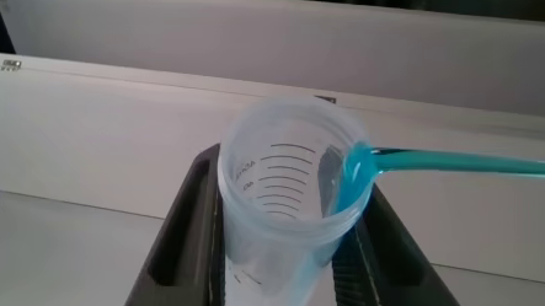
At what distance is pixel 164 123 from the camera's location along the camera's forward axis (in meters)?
0.895

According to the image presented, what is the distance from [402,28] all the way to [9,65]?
0.928 meters

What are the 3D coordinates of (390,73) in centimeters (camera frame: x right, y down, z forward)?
(28.4, -19.3, 101.0)

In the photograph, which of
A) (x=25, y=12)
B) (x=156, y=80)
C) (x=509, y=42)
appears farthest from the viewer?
(x=25, y=12)

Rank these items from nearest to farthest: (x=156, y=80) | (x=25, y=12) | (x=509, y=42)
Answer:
(x=156, y=80)
(x=509, y=42)
(x=25, y=12)

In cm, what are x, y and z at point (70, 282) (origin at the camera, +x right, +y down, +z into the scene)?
(-58.5, 37.4, 108.1)

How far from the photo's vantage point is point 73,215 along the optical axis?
1137 millimetres

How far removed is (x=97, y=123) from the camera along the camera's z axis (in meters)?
0.928

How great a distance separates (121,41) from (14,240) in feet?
2.234

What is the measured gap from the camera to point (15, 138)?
39.95 inches

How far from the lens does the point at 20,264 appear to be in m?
1.096

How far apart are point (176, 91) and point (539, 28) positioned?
2.647 ft

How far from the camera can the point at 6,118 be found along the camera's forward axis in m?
0.971

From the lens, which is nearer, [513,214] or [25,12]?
[513,214]

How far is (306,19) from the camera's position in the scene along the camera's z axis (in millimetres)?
974

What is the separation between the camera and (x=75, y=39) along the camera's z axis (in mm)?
1057

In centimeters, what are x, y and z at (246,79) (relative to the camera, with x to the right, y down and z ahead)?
(-7.0, -19.2, 105.2)

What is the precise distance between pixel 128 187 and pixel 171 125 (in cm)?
28.4

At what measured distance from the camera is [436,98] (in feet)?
3.368

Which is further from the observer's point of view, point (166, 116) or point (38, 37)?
point (38, 37)

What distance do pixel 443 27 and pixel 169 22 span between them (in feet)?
2.144

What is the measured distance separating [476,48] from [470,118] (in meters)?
0.248
